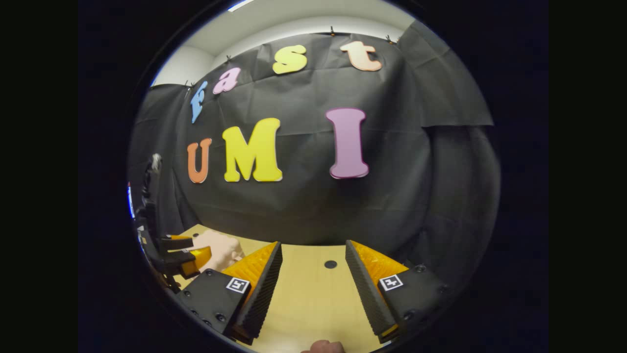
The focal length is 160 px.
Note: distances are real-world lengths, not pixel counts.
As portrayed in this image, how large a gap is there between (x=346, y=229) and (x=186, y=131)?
1.248m

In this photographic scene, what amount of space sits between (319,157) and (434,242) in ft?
2.640

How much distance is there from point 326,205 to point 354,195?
129 millimetres

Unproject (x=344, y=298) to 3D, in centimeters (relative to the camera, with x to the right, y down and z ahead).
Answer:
(10.7, 43.9, 36.6)

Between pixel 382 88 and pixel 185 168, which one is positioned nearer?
pixel 382 88

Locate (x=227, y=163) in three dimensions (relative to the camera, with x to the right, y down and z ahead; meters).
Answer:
(-0.439, -0.086, 0.745)

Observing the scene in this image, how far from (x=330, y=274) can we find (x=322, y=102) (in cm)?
80.8

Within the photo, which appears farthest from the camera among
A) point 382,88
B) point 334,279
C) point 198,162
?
point 198,162

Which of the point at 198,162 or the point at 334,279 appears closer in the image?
the point at 334,279

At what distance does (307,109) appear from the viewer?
66.0 centimetres

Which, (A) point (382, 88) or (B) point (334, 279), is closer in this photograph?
(B) point (334, 279)

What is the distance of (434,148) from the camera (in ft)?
2.188

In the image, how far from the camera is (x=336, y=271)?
51.8 cm

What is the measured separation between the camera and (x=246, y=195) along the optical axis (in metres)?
0.727

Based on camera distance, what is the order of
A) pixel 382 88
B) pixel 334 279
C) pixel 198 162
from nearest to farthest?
1. pixel 334 279
2. pixel 382 88
3. pixel 198 162

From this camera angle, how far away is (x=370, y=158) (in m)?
0.654

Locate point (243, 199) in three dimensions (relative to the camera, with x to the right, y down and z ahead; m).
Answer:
(-0.345, 0.121, 0.734)

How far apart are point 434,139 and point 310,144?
25.93 inches

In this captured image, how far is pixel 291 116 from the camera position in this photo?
2.198 ft

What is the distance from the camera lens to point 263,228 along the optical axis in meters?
0.751

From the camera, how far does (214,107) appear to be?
77.5 centimetres

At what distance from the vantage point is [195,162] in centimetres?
80.1

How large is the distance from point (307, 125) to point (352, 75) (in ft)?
1.283
